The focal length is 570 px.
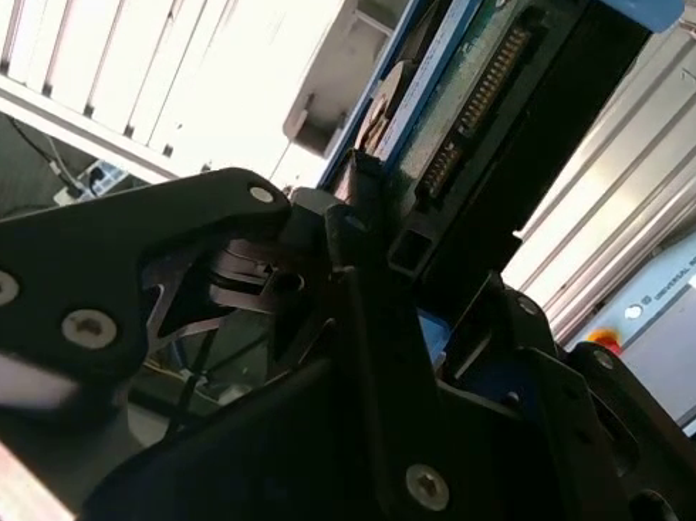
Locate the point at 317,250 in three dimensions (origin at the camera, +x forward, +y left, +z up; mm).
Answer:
(117, 6, 2)

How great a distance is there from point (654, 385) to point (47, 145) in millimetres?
1475

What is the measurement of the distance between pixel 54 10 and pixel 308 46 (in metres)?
0.22

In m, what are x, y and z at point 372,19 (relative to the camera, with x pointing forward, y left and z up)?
(0.436, -0.020, 0.189)

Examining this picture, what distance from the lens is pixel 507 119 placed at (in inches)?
4.32

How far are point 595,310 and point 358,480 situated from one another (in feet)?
2.02

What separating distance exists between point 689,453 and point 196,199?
0.327ft

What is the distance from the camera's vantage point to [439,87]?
141 mm

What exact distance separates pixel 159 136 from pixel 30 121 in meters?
0.12

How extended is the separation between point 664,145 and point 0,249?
0.58m

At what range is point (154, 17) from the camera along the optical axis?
49.2 cm

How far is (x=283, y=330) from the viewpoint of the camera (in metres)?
0.11

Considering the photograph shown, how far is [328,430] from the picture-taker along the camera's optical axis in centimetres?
7.5

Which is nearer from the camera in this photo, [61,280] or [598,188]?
[61,280]

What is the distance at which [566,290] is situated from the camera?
0.62 m

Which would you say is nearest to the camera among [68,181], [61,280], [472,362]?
[61,280]

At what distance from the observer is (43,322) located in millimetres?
68

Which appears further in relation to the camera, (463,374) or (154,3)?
(154,3)

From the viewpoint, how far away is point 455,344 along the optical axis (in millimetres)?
127

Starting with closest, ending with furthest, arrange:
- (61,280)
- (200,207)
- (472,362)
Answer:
(61,280) → (200,207) → (472,362)

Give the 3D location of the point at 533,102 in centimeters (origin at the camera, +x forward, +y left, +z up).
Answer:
(10.7, -3.6, 3.1)

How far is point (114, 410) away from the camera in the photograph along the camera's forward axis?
70 mm

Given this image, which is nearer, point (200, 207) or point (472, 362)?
point (200, 207)
